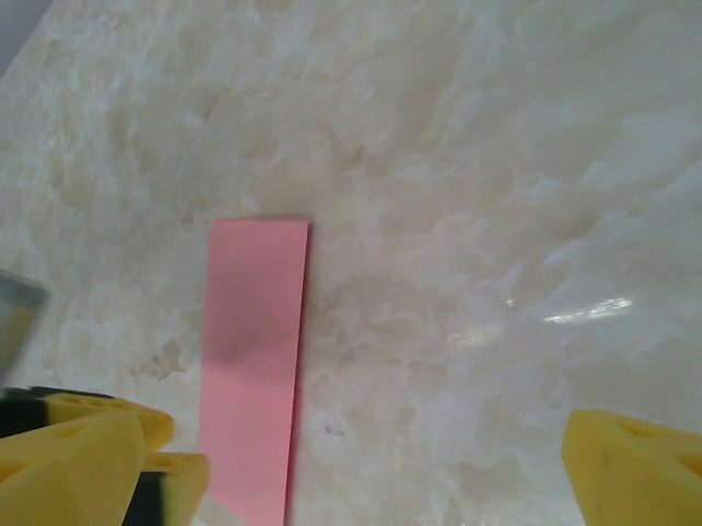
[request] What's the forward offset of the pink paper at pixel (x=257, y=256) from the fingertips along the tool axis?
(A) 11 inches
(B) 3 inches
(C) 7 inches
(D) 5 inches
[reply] C
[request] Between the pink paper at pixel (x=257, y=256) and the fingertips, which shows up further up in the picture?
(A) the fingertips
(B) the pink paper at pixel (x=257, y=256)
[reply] B
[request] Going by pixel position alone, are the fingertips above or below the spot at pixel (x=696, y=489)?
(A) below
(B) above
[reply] B
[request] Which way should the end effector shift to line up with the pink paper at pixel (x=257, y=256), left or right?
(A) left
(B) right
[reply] A
